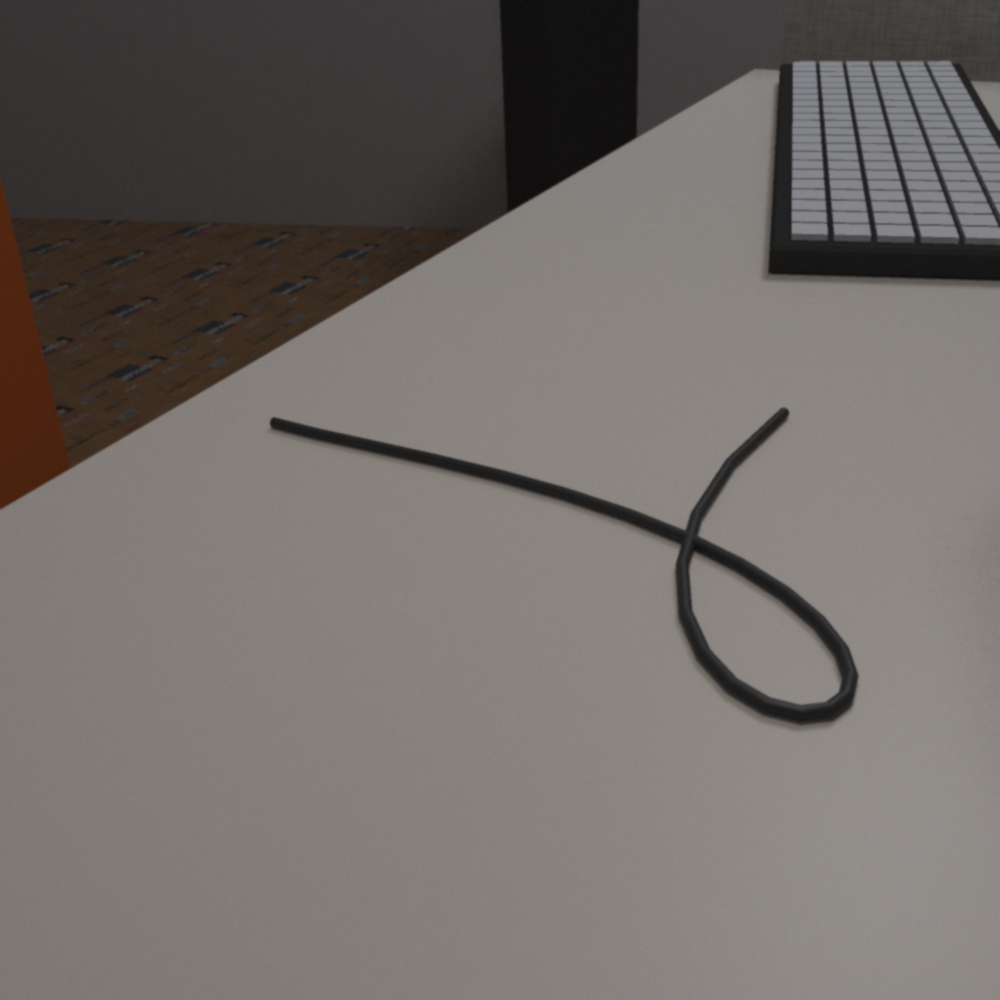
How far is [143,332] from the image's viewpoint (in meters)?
3.152

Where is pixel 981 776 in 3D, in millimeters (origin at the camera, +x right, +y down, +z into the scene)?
(109, 62, 279)

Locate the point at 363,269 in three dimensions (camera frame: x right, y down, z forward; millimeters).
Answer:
(-387, -653, 3510)

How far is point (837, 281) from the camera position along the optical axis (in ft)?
1.838

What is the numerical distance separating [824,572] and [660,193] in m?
0.390

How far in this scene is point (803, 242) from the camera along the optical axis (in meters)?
0.566

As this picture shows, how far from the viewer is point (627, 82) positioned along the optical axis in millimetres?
2604

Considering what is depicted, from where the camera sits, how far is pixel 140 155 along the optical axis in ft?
12.814

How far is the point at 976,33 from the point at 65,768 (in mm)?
965

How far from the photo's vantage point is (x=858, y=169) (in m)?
0.659

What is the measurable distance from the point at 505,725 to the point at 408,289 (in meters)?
0.315

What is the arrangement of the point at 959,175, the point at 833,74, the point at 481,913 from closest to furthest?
the point at 481,913, the point at 959,175, the point at 833,74

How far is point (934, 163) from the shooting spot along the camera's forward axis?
673 millimetres

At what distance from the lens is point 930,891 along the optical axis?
0.251 metres

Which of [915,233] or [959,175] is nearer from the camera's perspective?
[915,233]

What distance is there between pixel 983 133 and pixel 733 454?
41.3cm

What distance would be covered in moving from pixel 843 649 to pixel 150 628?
18.6 cm

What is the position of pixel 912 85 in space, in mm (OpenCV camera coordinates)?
(277, -279, 833)

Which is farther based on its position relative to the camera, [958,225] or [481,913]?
[958,225]

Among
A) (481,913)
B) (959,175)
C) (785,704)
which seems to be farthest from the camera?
(959,175)

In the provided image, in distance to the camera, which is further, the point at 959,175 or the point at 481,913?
the point at 959,175

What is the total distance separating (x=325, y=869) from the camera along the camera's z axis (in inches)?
10.35

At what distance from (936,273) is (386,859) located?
1.329ft
